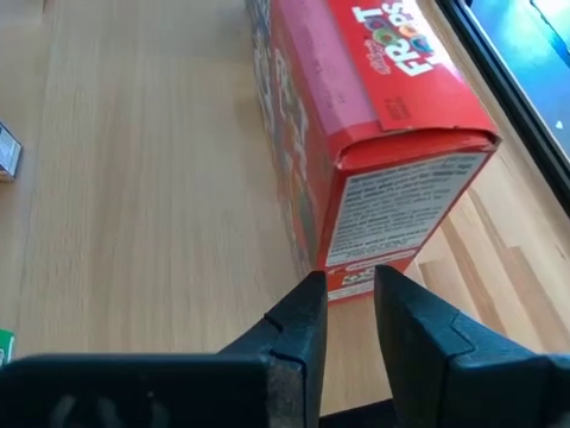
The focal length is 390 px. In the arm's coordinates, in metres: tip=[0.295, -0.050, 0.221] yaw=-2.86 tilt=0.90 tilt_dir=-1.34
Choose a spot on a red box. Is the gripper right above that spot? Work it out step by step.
Red box: pixel (368, 142)
Spot straight below the gripper: (326, 347)
Error right in the image: about -0.001 m
Error up in the image: about 0.018 m
Image right, in the arm's axes = (cos(yaw), sin(yaw)) = (cos(-2.86), sin(-2.86)) = (-0.961, -0.278)
Image up, in the arm's axes = (-sin(yaw), cos(yaw)) = (0.278, -0.961)
Move = error right * image right + error up * image up = -0.001 * (-0.961, -0.278) + 0.018 * (0.278, -0.961) = (0.006, -0.017) m
Goal = tip + move = (0.295, -0.050) + (0.006, -0.017) = (0.301, -0.067) m
Length of the move = sqrt(0.006^2 + (-0.017)^2) = 0.018 m
Lined up (within 0.02 m)? 0.018 < 0.02, so yes
